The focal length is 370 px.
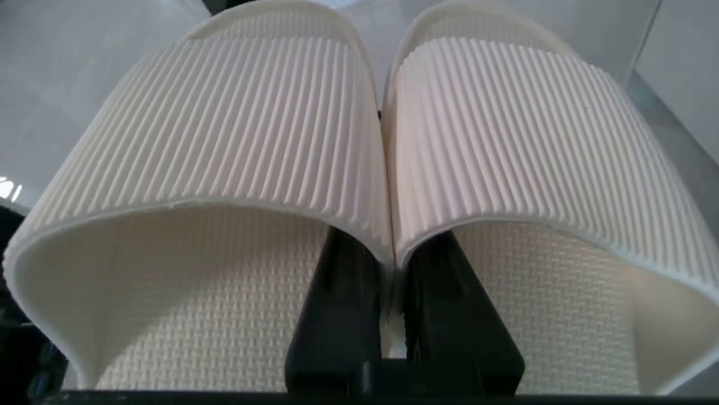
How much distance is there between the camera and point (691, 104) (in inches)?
16.66

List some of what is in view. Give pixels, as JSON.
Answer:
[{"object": "cream slippers", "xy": [281, 124]}]

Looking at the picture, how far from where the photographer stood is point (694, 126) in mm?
435
